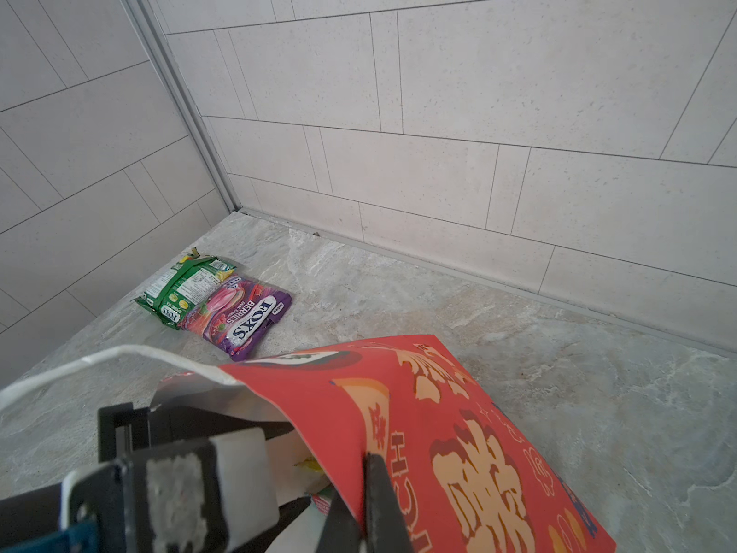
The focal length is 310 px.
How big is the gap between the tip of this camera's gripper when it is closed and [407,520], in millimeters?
27

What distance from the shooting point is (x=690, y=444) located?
32.2 cm

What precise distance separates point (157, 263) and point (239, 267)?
10.20 inches

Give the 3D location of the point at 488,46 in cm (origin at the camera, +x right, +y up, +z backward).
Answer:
(13.2, 23.6, -36.0)

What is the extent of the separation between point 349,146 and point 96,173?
49.9 cm

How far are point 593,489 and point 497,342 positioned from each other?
0.588 ft

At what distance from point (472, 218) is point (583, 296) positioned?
198mm

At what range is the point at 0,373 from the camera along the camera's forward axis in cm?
55.2

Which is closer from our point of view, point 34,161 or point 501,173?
point 501,173

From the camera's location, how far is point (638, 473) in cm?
30.9

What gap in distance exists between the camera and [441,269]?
21.73 inches

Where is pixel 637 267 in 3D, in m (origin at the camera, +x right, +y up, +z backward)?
(0.350, 0.009, -0.409)

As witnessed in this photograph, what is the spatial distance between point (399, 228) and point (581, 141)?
0.992 ft

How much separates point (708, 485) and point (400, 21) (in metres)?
0.569

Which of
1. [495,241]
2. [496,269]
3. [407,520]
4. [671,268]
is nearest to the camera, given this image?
[407,520]

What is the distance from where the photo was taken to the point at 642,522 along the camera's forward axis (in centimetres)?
28.2

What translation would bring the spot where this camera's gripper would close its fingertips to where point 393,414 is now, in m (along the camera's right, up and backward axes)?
(0.013, 0.003, -0.035)

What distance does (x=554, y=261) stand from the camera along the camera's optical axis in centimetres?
46.3

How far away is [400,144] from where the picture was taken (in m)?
0.489

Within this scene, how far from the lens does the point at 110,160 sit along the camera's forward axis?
0.620 m

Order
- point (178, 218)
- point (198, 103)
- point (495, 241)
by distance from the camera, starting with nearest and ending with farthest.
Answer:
point (495, 241) → point (198, 103) → point (178, 218)

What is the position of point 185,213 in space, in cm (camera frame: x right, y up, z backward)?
(-45.2, 14.3, -76.6)

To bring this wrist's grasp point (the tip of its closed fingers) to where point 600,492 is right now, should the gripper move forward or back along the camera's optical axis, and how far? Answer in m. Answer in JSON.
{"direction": "forward", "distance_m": 0.211}

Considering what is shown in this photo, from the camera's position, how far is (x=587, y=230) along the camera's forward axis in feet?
1.360

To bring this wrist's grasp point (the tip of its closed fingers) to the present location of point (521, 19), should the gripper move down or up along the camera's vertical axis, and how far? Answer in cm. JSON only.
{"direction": "up", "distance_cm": 29.9}

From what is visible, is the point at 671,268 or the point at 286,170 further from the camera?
the point at 286,170

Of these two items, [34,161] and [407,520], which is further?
[34,161]
